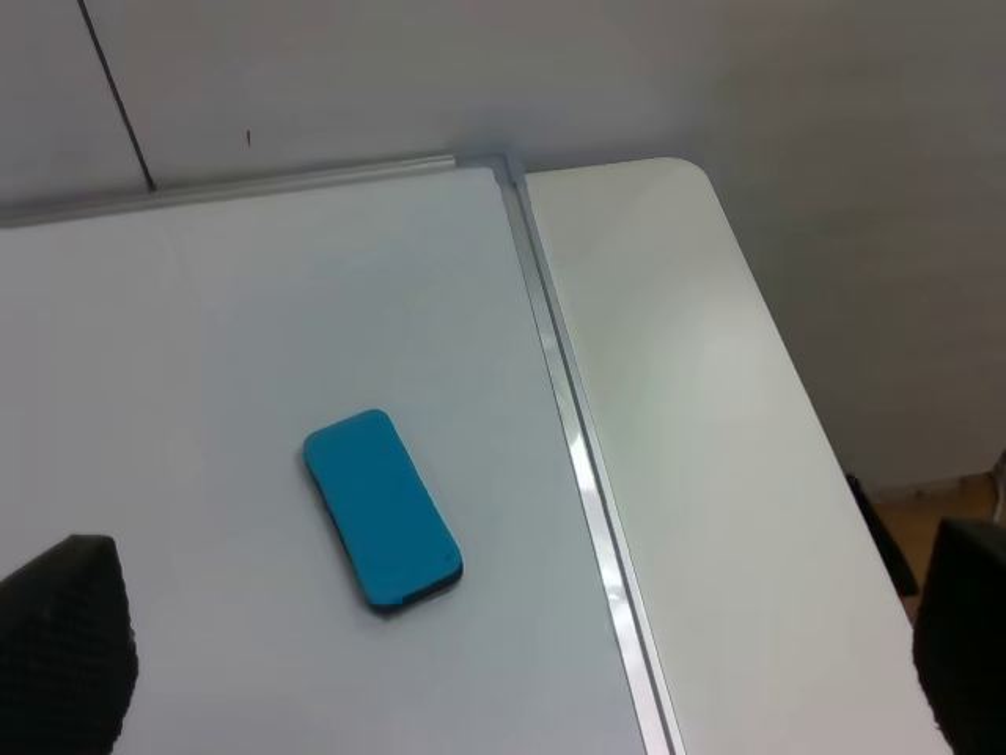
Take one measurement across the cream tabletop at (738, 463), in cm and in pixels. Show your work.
Physical size ≈ 12.6 cm
Opposite edges: (616, 500), (825, 438)
Size in the image = sqrt((825 - 616)^2 + (500 - 438)^2) = 218 px
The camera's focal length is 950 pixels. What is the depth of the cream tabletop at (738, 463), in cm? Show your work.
Depth = focal length * physical size / size in the image = 950 * 12.6 / 218 = 54.9 cm
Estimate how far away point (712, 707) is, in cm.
45.6
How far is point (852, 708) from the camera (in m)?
0.454
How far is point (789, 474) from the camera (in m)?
0.531
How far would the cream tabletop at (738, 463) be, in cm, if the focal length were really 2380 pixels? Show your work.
Depth = focal length * physical size / size in the image = 2380 * 12.6 / 218 = 137.6 cm
